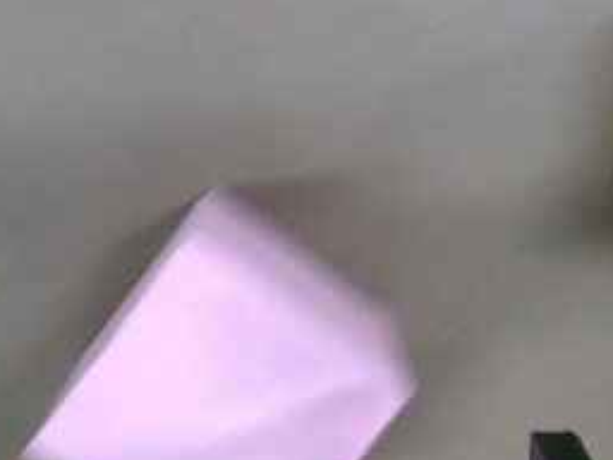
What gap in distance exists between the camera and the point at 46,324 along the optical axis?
265 mm

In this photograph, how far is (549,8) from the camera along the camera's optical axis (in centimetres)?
24.5

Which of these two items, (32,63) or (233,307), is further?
(32,63)

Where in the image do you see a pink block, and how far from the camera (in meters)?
[216, 425], 0.210 meters

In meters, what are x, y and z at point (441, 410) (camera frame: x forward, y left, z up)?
(0.271, -0.039, -0.051)

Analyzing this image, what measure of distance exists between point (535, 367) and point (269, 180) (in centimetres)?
9.2

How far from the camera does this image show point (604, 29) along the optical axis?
0.247 metres

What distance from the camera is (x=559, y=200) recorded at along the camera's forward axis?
25.7 cm

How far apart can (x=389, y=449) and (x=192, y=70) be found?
0.397 feet

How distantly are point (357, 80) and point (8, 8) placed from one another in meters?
0.097

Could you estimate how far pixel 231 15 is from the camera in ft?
0.808

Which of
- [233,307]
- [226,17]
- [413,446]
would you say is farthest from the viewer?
[413,446]

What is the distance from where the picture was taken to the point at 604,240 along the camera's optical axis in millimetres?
260

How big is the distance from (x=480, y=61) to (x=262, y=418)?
11.1 centimetres

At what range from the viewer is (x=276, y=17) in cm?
24.7

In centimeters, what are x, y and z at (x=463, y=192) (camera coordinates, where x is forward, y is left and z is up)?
(25.7, -4.3, 1.1)

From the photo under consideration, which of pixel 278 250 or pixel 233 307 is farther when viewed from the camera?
pixel 278 250

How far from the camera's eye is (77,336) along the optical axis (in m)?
0.266
